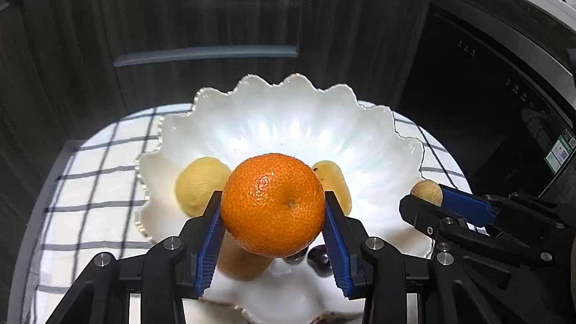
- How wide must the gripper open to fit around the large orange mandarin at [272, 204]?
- Approx. 0.043 metres.
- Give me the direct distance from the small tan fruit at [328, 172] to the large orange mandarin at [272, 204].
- Approx. 0.149 metres.
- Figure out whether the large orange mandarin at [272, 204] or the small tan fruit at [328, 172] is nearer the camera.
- The large orange mandarin.
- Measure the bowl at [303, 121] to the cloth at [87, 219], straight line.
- Approx. 0.301 metres.
